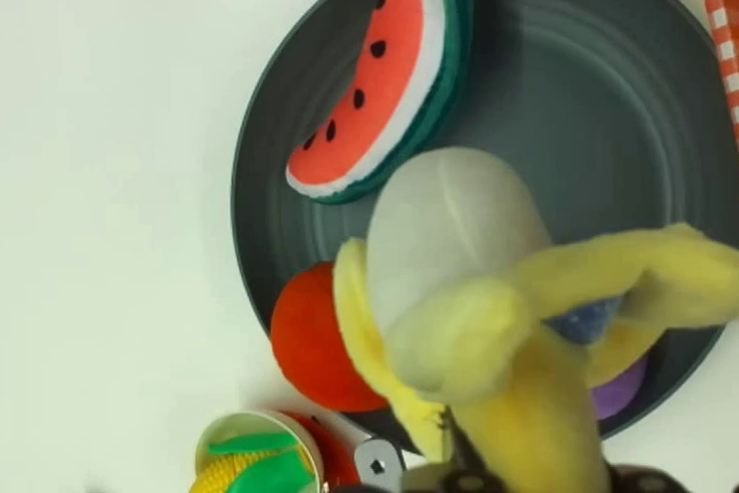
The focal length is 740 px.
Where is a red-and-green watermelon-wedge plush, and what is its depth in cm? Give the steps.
Location: (384, 121)
Edges: (354, 76), (441, 123)
Size in the image = sqrt((441 - 354)^2 + (123 - 76)^2) = 99 px
True size ≈ 4.5 cm
Depth = focal length * true size / size in the image = 740 * 4.5 / 99 = 33.6 cm
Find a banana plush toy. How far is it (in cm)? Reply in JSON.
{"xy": [481, 309], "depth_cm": 12.7}
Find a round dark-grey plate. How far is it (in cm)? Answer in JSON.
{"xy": [592, 96], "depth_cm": 34.4}
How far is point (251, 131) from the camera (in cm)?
38.4
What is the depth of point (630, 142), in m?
0.344
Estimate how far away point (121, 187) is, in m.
0.463
